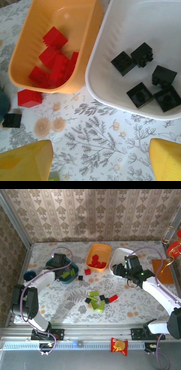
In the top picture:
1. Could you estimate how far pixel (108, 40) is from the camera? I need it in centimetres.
It's roughly 26.9 cm from the lens.
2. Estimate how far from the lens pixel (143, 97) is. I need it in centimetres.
I'd say 23.0 cm.
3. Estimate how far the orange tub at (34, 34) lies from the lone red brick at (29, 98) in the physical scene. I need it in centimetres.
~15.1 cm
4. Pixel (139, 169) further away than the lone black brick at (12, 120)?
No.
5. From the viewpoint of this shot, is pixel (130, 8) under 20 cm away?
No.
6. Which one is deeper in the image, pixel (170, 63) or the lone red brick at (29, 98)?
That's the lone red brick at (29, 98).
